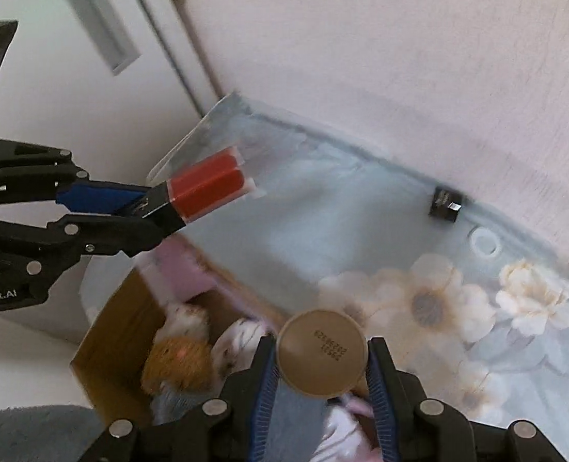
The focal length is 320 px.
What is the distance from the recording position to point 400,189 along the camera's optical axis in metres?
0.358

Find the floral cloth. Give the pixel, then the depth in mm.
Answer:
[371,234], 340 mm

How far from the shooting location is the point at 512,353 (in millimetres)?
237

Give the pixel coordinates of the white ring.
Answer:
(485, 239)

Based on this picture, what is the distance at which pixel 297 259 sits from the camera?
34.8 centimetres

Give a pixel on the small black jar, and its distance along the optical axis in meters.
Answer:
[446, 204], 0.311 meters

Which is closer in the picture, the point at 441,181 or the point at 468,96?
the point at 468,96

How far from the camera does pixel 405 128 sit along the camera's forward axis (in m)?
0.310

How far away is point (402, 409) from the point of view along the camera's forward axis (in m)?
0.074

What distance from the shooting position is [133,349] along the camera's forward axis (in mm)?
299

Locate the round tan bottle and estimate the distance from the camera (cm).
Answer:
(322,352), 11.7 cm

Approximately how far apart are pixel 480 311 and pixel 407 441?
0.262 m

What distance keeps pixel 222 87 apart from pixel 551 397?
0.596 metres

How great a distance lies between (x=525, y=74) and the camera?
0.171 m

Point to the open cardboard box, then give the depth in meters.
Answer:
(112, 327), 0.273 meters

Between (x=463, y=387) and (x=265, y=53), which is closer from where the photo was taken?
(x=463, y=387)

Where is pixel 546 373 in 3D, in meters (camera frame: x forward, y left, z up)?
(0.216, -0.255, -0.136)

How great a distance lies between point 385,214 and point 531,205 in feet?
0.533

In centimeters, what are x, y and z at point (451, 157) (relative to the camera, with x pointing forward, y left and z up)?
(29.3, -16.8, 7.9)

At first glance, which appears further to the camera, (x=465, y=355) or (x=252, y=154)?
(x=252, y=154)

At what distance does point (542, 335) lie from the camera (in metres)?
0.235

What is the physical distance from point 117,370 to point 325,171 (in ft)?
1.104
